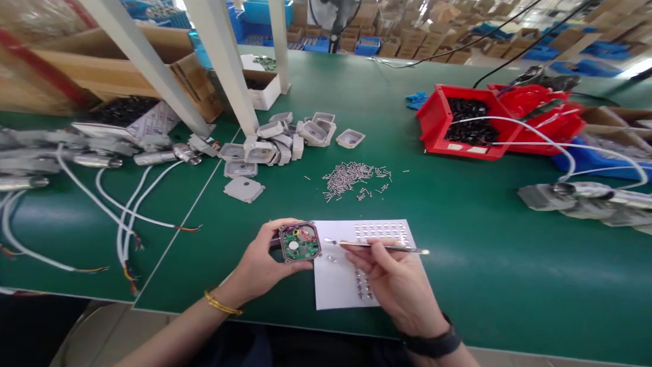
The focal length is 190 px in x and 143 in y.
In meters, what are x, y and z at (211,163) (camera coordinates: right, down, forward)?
(-0.276, -0.064, 0.419)

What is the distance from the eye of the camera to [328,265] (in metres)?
0.33

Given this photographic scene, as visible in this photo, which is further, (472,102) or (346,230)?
(472,102)

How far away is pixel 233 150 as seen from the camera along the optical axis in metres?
0.44

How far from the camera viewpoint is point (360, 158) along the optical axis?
47.5cm

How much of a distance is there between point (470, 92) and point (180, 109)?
2.447 ft

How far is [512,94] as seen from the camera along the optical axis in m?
0.49

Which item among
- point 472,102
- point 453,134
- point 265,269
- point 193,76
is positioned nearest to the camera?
point 265,269

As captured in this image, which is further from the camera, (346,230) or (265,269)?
(346,230)

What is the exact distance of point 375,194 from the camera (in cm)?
42.0

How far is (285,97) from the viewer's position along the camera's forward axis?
24.09 inches

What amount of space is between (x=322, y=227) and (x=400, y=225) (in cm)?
15.1

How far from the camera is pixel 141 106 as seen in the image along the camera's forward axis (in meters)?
0.37

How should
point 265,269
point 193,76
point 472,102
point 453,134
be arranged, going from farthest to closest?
point 472,102, point 453,134, point 193,76, point 265,269

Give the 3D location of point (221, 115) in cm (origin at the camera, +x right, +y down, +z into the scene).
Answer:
(-31.2, -27.1, 50.4)

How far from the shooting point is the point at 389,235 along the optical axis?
373 millimetres

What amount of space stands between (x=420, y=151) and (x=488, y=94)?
10.72 inches

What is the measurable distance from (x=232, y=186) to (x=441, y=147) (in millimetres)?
492

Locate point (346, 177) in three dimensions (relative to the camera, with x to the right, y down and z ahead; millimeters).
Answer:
(45, -21, 430)

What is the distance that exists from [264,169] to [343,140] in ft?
0.73

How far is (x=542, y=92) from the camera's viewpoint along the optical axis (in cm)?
48.9

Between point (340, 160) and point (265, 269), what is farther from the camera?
point (340, 160)

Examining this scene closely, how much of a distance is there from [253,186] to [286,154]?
0.11 meters
